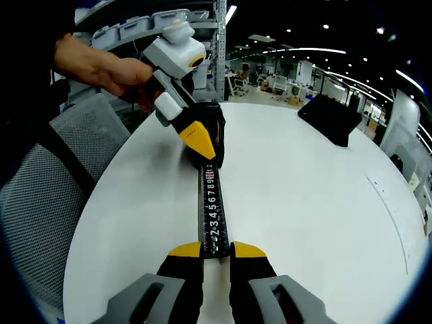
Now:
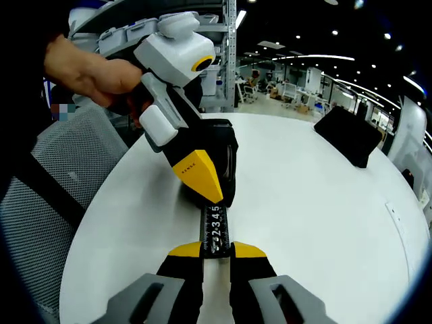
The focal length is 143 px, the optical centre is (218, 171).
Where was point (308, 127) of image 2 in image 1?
[293, 114]
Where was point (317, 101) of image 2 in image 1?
[308, 93]
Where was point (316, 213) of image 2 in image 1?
[296, 177]
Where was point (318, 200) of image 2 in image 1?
[298, 167]
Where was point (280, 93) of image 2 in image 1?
[270, 85]
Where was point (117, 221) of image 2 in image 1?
[127, 189]
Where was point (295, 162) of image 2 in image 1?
[277, 140]
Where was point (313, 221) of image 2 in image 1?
[293, 182]
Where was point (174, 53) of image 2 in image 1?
[176, 54]
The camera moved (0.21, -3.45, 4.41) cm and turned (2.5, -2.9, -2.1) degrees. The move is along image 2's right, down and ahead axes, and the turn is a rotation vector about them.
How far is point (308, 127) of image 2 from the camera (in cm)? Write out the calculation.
Same point in image 1: (293, 114)
Lens distortion: too large to triangulate
Depth by eye: about 42.3 cm
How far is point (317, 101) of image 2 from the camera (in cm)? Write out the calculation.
Same point in image 1: (308, 93)
Lens distortion: too large to triangulate
Depth by eye: about 337.5 cm
